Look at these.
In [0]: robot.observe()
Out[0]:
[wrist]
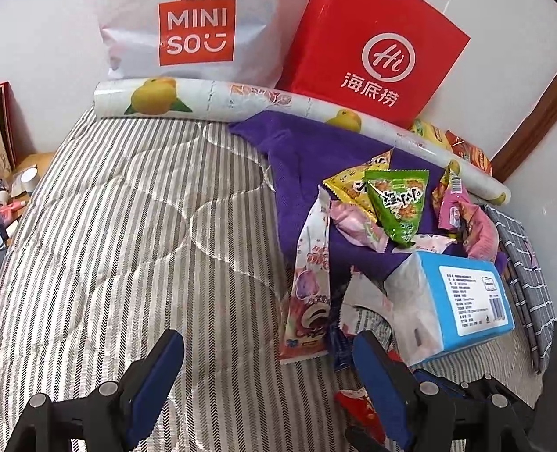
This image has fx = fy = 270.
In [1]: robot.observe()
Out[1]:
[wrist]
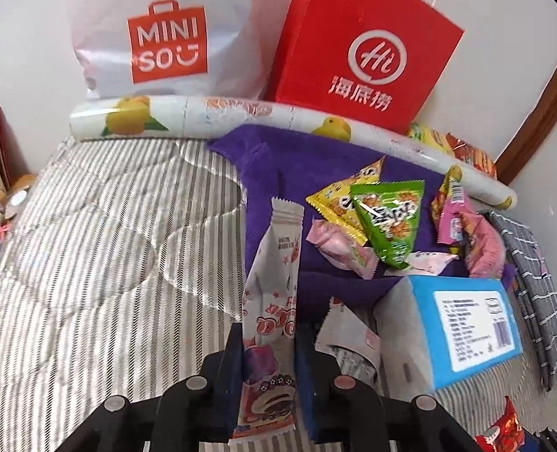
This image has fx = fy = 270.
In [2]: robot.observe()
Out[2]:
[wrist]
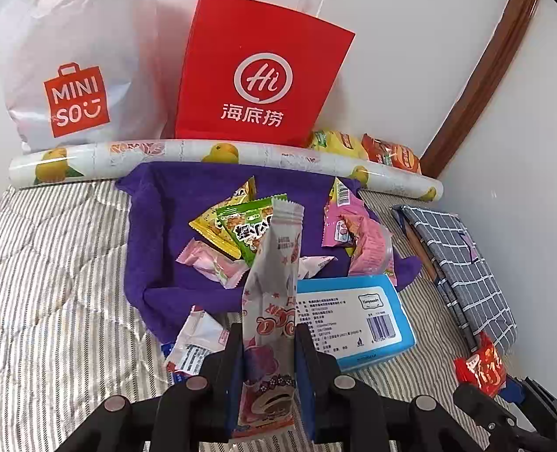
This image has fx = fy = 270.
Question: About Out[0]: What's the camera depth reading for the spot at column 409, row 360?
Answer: 19.0 cm

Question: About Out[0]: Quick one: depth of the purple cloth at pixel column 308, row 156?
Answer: 33.2 cm

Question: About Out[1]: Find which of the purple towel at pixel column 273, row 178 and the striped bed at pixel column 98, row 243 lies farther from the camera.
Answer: the purple towel

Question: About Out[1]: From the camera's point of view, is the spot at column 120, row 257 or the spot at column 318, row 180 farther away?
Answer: the spot at column 318, row 180

